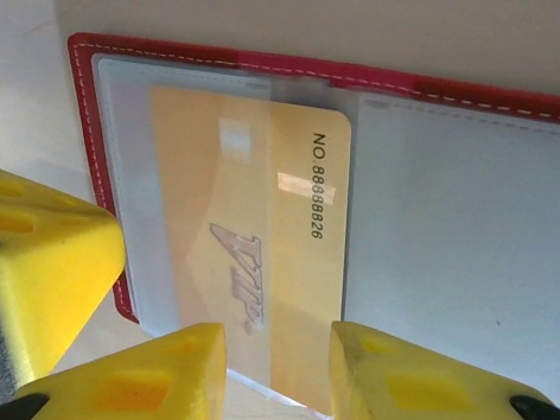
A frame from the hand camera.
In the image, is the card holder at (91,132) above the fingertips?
yes

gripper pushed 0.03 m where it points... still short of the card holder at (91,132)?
yes

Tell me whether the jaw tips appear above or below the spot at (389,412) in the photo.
above

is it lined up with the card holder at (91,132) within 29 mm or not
no

